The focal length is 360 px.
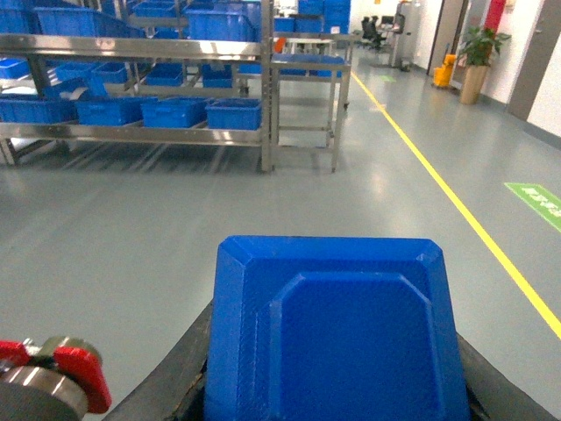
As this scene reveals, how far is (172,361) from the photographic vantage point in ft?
0.22

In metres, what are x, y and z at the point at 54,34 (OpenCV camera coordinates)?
(-1.408, -1.120, 2.130)

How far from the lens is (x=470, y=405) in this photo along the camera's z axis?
0.214 ft

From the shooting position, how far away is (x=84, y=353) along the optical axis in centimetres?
34.9

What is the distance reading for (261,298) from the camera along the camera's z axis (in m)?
0.07

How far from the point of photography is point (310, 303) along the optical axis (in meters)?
0.06

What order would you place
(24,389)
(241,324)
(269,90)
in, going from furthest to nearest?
(269,90) → (24,389) → (241,324)

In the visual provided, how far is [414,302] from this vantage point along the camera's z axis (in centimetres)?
6.6

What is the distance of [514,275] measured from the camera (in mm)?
1736

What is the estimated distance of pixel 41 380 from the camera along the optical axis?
33.3 cm

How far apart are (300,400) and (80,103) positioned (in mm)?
2890

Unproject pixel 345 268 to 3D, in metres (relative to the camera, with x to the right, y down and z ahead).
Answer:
(0.011, 0.009, 0.067)

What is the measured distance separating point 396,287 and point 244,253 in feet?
0.10

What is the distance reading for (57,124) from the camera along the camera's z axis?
2.39 m

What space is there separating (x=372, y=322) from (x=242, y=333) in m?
0.02

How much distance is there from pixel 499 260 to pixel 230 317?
6.909 feet

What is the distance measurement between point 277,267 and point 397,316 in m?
0.02

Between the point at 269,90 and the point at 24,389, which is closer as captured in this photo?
the point at 24,389

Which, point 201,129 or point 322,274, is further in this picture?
point 201,129

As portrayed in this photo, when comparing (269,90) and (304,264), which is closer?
(304,264)

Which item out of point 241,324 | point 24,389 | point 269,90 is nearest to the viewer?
point 241,324

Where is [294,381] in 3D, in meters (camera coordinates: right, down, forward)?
(0.001, 0.028, 0.062)

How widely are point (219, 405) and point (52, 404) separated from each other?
362mm
